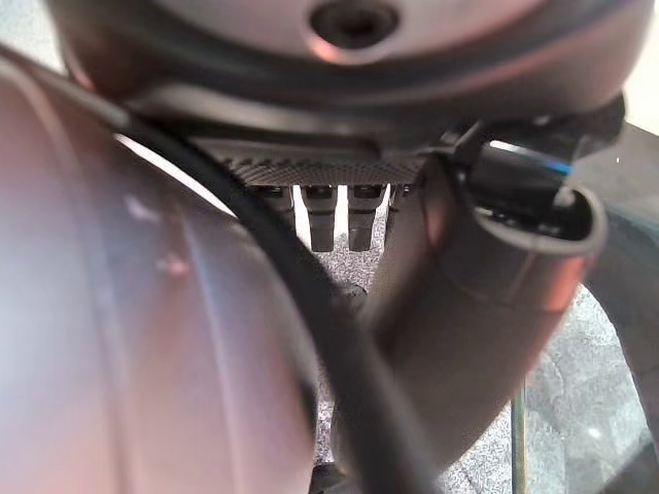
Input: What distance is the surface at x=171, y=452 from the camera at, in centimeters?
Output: about 6.2 cm
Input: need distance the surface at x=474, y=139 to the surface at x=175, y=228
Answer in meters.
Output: about 0.065 m
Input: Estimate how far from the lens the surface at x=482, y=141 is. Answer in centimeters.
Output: about 6.1 cm
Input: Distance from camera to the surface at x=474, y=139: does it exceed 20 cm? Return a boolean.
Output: false
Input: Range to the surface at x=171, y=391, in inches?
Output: about 2.5 in
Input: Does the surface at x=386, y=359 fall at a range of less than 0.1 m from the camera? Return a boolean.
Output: true
